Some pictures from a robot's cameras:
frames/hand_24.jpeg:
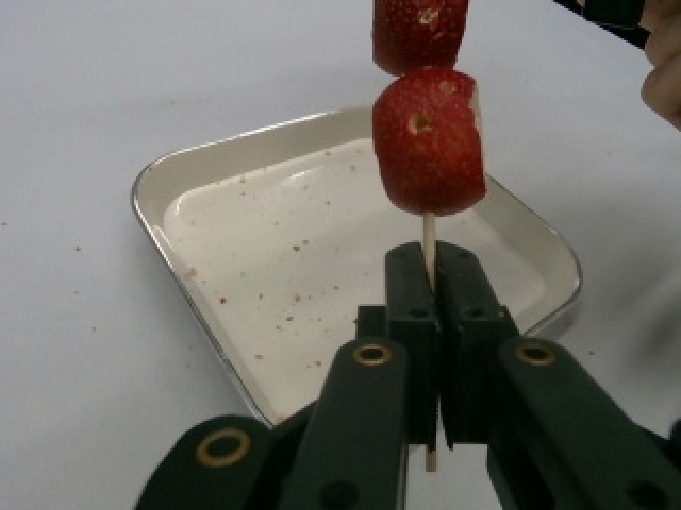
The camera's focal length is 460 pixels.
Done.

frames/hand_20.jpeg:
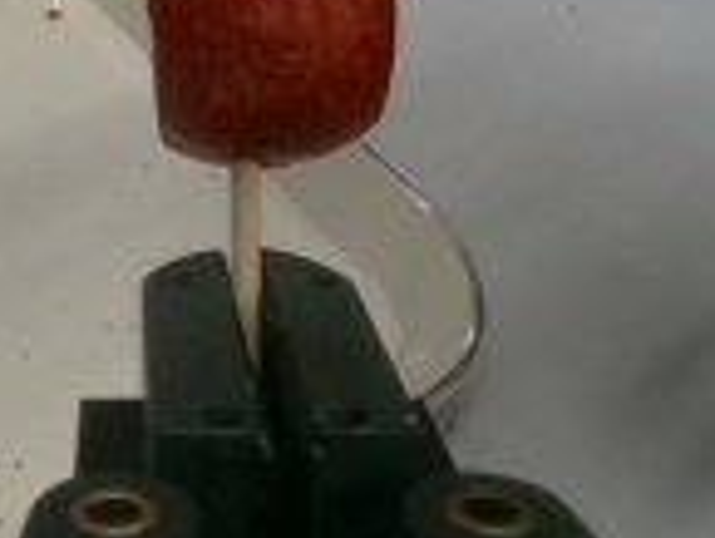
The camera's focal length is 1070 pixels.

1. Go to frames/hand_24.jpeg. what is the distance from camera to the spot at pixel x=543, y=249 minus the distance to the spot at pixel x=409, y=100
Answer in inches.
The gap is 4.7 in.
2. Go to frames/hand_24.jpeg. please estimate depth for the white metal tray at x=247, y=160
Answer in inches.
Around 8.9 in.
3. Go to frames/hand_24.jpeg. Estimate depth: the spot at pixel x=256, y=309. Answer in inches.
The spot at pixel x=256, y=309 sits about 7.0 in away.
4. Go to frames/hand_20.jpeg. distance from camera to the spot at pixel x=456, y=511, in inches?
Roughly 2.9 in.
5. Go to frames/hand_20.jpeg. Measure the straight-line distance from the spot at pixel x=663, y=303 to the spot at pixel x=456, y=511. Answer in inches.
My estimate is 7.3 in.
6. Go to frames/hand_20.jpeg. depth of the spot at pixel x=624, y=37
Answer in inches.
It's about 12.4 in away.
